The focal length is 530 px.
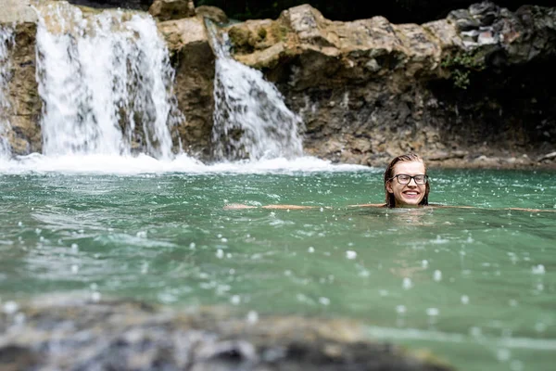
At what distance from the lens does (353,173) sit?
38.1ft

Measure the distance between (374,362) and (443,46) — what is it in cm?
1481

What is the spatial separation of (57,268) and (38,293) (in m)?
0.52

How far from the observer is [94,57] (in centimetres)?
1309

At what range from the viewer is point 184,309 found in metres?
2.67

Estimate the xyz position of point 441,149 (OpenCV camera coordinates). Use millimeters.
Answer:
(4952, -1080, 16078)

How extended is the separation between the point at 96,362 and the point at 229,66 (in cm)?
1279

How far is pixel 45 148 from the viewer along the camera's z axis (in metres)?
12.2

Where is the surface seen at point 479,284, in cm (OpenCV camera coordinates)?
(122, 60, 321)

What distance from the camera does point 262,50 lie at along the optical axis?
14.7 metres

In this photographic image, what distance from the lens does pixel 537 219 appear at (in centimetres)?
564

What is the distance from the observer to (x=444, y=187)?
9391mm

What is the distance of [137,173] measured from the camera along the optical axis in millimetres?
10172

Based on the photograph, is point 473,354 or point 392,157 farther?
point 392,157

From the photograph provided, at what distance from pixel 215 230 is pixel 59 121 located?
9170mm

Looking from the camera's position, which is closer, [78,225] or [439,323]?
[439,323]

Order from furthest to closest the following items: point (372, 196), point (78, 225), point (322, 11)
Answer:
point (322, 11), point (372, 196), point (78, 225)

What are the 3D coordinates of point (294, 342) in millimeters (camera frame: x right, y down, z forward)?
(69, 667, 2254)

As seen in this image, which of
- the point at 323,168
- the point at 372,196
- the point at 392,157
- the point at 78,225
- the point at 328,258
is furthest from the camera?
the point at 392,157

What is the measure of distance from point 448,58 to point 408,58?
1337 mm

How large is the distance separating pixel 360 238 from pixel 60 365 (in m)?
2.86

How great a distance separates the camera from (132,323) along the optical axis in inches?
95.3

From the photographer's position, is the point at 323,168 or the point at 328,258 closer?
the point at 328,258
